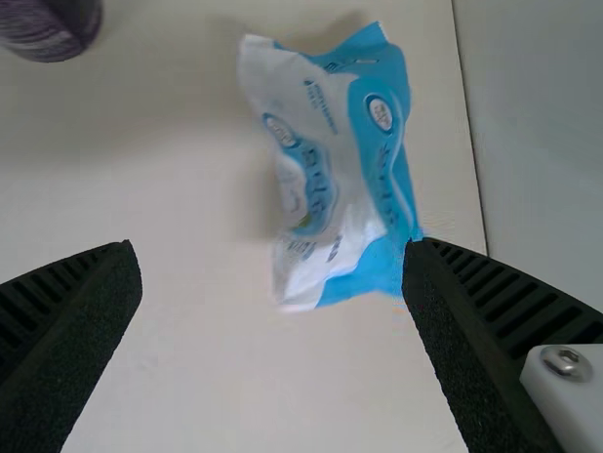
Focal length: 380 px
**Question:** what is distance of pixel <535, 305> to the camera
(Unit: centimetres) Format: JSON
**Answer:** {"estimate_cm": 7.9}

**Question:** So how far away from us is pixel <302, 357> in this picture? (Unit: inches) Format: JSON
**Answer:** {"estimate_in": 9.1}

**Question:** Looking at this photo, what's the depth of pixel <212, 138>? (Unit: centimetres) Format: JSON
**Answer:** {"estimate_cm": 21.1}

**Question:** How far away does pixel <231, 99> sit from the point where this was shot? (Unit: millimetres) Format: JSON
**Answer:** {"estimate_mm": 212}

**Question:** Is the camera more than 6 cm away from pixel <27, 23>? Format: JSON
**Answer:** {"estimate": true}

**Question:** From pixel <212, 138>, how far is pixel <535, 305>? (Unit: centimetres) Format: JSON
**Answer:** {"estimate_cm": 17.7}

